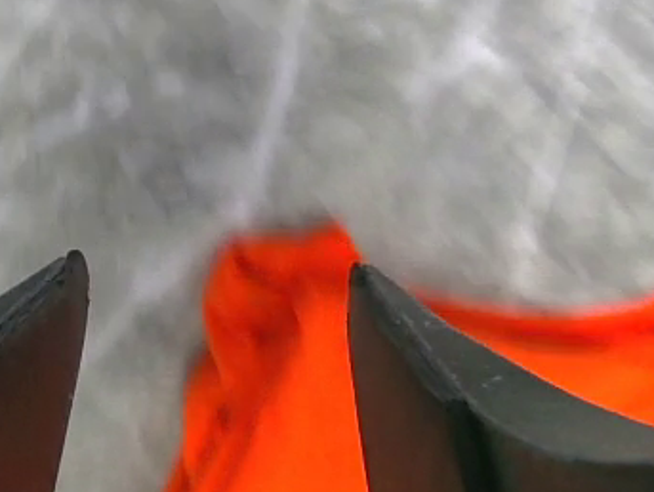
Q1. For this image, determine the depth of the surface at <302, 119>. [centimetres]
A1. 21.5

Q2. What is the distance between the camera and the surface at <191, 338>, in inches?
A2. 9.0

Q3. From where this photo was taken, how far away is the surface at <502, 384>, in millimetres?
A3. 91

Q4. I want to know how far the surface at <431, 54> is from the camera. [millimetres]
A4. 225

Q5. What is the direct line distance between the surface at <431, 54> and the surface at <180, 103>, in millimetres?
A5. 79

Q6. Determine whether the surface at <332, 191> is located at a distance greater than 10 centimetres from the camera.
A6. Yes

